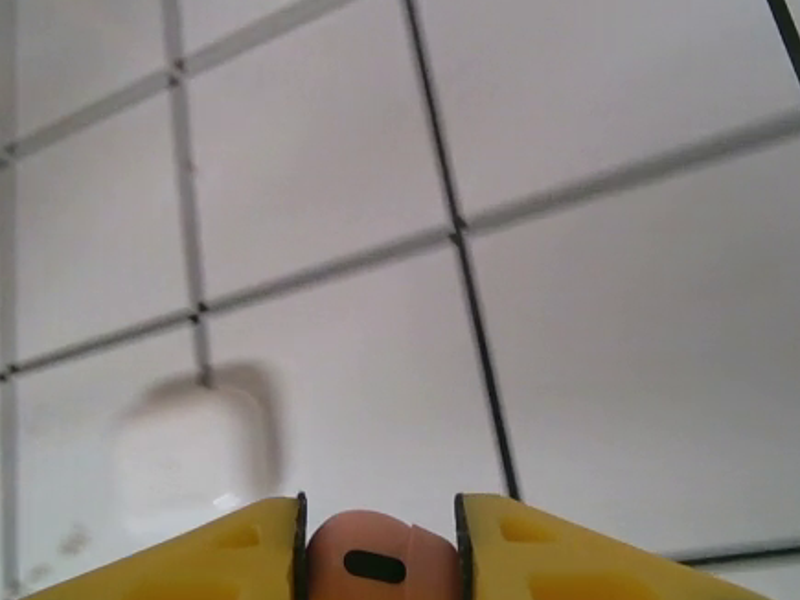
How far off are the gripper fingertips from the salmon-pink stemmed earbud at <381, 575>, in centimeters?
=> My estimate: 1 cm.
